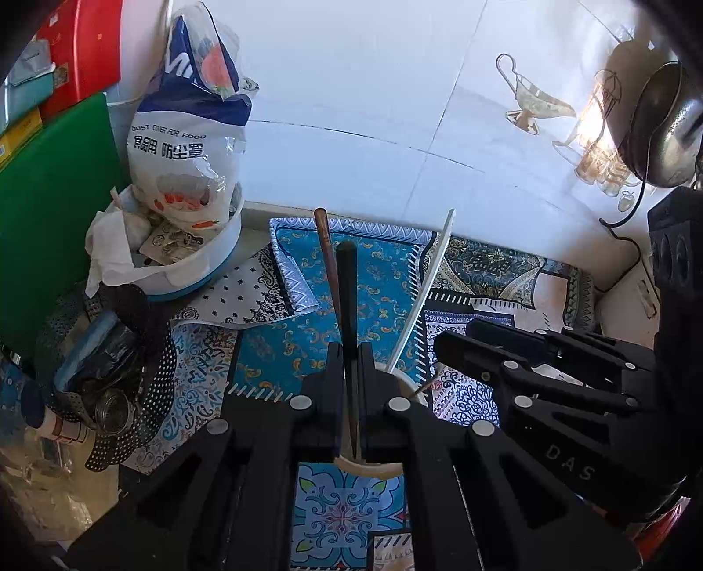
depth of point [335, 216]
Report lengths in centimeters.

Roughly 37.4 cm

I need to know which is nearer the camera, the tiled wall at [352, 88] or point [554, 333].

Point [554, 333]

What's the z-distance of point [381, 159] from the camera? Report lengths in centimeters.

Roughly 30.2 cm

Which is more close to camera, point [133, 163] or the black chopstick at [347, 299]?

The black chopstick at [347, 299]

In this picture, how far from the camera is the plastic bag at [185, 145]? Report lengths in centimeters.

Roughly 17.6 cm

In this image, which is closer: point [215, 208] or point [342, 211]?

Point [215, 208]

